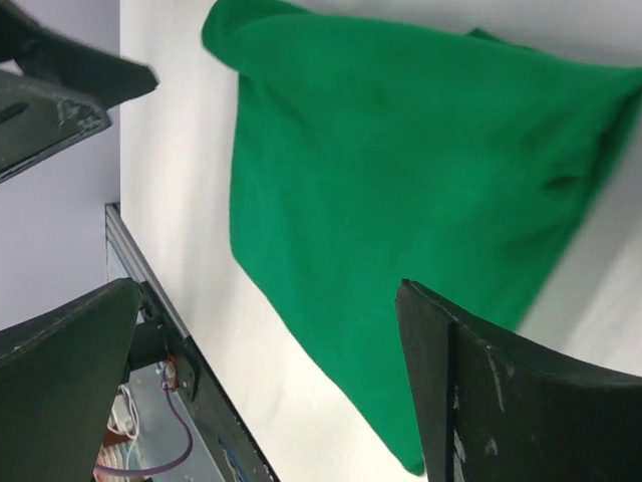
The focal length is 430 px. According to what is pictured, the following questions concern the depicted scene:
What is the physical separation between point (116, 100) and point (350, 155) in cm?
15.6

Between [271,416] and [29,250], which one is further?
[29,250]

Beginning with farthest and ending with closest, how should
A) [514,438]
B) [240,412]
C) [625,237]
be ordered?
[240,412] → [625,237] → [514,438]

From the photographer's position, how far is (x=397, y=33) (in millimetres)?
187

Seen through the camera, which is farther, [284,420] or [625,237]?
[284,420]

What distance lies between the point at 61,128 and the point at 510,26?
0.203 m

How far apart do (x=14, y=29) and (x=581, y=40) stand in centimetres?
29.5

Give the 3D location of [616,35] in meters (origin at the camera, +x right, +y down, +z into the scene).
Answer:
(0.107, -0.075, 0.166)

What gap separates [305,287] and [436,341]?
18.7cm

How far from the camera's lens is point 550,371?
0.244 ft

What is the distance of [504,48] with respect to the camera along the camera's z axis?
6.27 inches

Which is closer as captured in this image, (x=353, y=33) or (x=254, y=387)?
(x=353, y=33)

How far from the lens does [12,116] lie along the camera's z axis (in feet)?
0.580

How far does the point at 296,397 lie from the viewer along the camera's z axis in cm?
38.1

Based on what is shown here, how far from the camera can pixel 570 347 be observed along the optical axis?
0.652 feet

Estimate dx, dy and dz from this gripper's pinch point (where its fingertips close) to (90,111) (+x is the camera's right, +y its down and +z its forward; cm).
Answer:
(-8.3, -7.5, 3.5)

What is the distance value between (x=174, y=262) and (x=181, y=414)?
0.839 feet

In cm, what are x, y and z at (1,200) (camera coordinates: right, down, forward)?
(-51.8, -6.6, 64.4)

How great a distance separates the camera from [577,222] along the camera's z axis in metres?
0.184

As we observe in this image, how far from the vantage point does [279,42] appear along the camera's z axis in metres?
0.225

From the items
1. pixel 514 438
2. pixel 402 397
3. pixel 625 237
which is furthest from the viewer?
pixel 402 397

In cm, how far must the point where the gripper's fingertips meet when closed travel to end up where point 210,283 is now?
34.8

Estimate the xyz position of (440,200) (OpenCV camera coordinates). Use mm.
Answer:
(54, -19, 204)

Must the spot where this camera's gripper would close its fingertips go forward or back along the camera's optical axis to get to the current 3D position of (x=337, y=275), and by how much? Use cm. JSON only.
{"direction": "forward", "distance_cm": 12.0}

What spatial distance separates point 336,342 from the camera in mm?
274

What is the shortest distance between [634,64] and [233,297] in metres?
0.364

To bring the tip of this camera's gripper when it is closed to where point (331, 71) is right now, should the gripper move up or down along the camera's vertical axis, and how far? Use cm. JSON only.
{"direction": "up", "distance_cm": 9.9}
